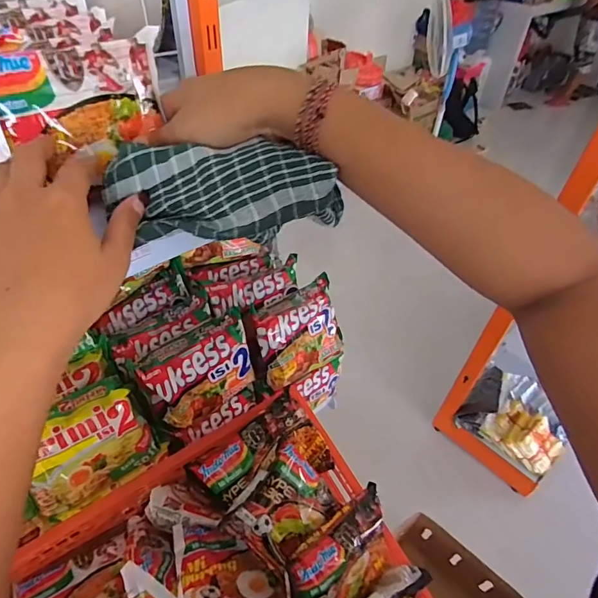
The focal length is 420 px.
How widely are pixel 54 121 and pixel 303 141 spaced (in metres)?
0.17

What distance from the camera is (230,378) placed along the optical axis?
514 millimetres

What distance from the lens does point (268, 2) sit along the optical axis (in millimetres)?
2144

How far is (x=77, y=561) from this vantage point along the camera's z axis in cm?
44.0

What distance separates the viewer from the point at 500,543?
1383 mm

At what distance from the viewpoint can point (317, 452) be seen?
45.0cm

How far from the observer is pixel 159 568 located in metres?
0.39

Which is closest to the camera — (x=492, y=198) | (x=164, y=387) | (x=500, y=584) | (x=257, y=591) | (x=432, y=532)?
(x=492, y=198)

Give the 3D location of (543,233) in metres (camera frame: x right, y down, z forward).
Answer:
(0.148, -0.039, 0.258)

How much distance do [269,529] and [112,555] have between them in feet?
0.68

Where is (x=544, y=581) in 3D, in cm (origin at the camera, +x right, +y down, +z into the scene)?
(75.0, 86.7, 122.2)

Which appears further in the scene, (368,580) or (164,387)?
(164,387)

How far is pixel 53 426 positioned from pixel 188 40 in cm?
46.7

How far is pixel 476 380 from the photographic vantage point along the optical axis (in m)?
1.32

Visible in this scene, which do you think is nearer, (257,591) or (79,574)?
(257,591)

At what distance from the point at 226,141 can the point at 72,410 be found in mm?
326

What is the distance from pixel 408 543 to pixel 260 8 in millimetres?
2396

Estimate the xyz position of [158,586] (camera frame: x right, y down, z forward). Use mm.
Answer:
(-134, 272, 376)

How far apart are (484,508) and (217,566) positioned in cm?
143.0

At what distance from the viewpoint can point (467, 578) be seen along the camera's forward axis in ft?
3.68

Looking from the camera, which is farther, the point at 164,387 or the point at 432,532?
the point at 432,532

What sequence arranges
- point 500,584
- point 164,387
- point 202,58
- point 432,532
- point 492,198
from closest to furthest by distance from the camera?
1. point 492,198
2. point 164,387
3. point 202,58
4. point 500,584
5. point 432,532

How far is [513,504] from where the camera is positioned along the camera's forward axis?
1.34 metres
